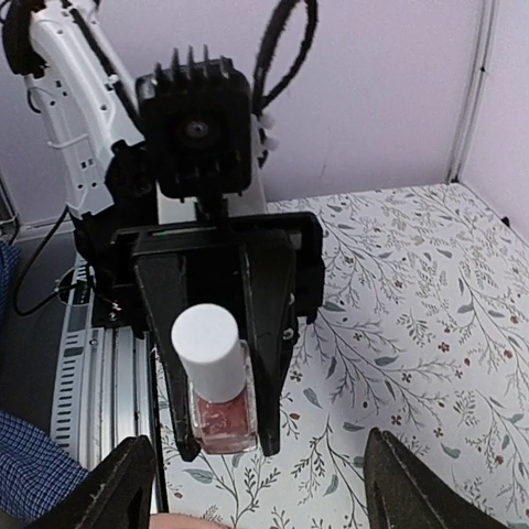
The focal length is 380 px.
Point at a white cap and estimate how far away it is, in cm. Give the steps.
Pixel: (204, 331)
Endpoints: (184, 366), (238, 341)
Apparent size = sqrt((238 - 184)^2 + (366 - 341)^2) = 60 px
Physical size ≈ 1.4 cm
Distance = focal length * physical size / apparent size = 380 * 1.4 / 60 = 8.9 cm
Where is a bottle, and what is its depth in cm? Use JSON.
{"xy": [214, 355], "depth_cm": 8.2}
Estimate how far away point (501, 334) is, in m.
0.465
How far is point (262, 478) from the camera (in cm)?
34.7
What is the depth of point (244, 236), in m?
0.161
